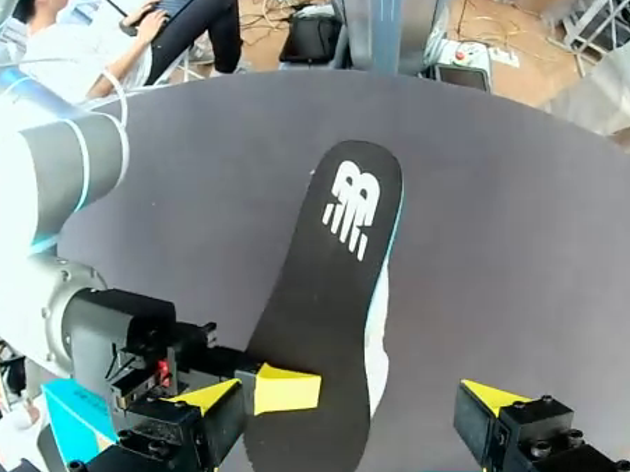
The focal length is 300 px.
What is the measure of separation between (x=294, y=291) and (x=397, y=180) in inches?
3.65

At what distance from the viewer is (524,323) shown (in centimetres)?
34.3

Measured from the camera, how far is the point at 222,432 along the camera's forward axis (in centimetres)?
8.2

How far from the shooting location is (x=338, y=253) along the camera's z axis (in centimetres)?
17.2

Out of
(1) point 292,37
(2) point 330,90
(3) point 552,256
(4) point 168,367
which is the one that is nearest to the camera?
(4) point 168,367

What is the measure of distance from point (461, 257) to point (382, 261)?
10.38 inches

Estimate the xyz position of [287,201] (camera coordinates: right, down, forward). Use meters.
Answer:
(-0.041, -0.050, 0.431)

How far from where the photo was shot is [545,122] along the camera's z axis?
36.3 cm

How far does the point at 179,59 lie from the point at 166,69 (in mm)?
71

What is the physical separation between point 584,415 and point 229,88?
2.919 ft

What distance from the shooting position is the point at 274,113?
0.453m

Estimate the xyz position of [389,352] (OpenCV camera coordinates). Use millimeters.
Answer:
(102, 162, 380)

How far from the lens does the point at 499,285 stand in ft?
1.176

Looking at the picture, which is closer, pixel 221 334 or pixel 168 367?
pixel 168 367

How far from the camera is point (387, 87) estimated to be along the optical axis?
16.57 inches

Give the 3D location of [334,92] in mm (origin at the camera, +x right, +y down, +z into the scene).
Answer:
(25, -231, 437)

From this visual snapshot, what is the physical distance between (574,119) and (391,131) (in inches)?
23.03

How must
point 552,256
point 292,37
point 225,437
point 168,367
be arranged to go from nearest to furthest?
point 225,437 < point 168,367 < point 552,256 < point 292,37

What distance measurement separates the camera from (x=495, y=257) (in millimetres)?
364

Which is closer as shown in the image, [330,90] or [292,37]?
[330,90]

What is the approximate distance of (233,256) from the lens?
1.444ft

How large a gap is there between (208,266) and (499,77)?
149.1 cm

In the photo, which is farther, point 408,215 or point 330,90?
point 330,90
